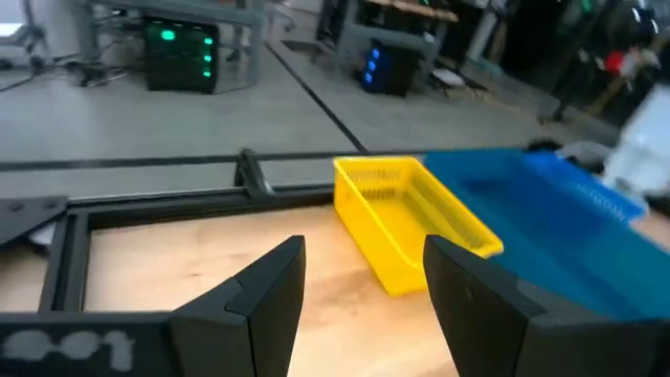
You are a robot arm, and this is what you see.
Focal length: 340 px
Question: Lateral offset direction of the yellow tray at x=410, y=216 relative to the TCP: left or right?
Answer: right

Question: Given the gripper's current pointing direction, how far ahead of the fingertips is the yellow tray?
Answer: 27.1 centimetres

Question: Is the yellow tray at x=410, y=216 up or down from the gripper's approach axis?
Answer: down

